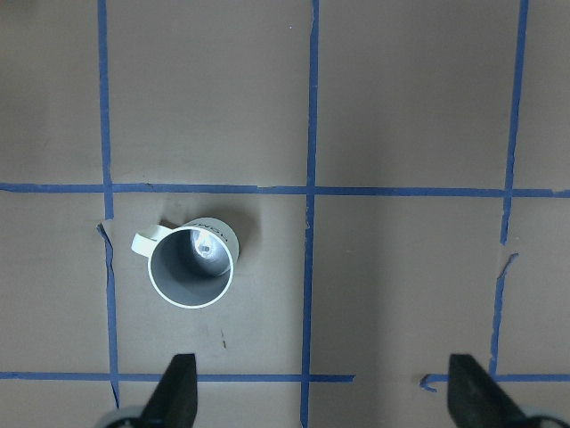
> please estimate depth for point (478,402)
I'd estimate 12.2 cm.
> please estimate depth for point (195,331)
I'd estimate 51.5 cm.
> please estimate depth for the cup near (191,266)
I'd estimate 50.4 cm.
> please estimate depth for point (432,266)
I'd estimate 51.0 cm.
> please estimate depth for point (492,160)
I'd estimate 49.6 cm.
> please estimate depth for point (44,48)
I'd estimate 47.0 cm.
